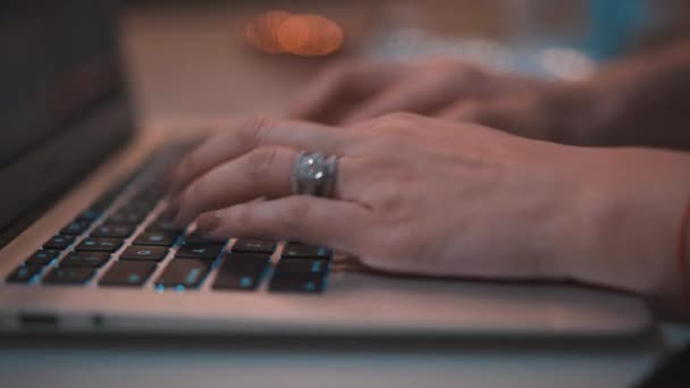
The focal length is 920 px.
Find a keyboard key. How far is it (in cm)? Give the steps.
Location: (128, 273)
Edges: (99, 281), (154, 268)
Span in pixels = sqrt((154 - 99)^2 + (281 - 268)^2) = 57 px
True span: about 1.8 cm
Depth = focal length * true span / span in pixels = 920 * 1.8 / 57 = 29.1 cm
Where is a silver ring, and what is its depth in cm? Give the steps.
Location: (314, 174)
Edges: (292, 191), (336, 157)
Span in pixels = sqrt((336 - 292)^2 + (191 - 157)^2) = 56 px
True span: about 1.9 cm
Depth = focal length * true span / span in pixels = 920 * 1.9 / 56 = 31.2 cm
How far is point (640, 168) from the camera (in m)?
0.296
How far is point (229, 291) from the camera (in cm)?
28.8
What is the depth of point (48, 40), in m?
0.397
